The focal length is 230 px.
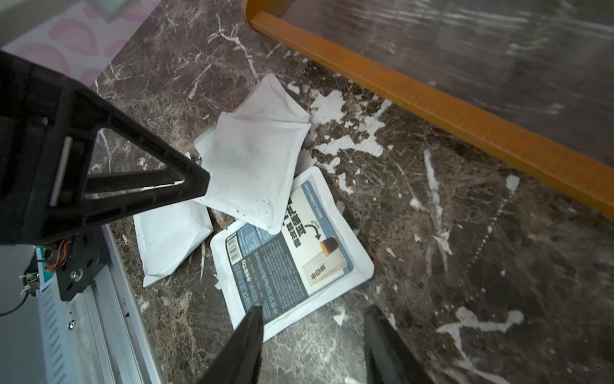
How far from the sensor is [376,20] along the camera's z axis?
0.768 feet

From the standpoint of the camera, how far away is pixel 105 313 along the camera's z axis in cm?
25.8

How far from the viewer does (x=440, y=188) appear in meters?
0.168

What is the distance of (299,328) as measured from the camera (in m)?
0.178

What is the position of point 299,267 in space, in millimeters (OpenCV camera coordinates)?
(-6, 57, 187)

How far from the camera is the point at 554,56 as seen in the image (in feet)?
0.532

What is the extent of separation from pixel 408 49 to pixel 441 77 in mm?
43

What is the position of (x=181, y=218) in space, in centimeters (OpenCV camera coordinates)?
(-13.1, 2.6, 24.0)

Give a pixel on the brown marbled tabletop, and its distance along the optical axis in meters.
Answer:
(480, 267), 0.145 meters

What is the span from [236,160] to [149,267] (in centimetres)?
14.2

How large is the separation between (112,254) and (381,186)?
1.056 ft

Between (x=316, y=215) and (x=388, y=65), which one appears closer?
(x=316, y=215)

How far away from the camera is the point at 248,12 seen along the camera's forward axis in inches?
10.59

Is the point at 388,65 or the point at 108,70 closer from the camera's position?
the point at 388,65

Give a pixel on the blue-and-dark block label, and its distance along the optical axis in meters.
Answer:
[291,263], 0.191 meters

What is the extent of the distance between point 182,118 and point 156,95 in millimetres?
88

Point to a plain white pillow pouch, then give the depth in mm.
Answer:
(251, 168), 218 mm

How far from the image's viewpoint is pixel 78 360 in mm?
246

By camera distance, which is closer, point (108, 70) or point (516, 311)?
point (516, 311)

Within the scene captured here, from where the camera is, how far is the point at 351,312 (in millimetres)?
167
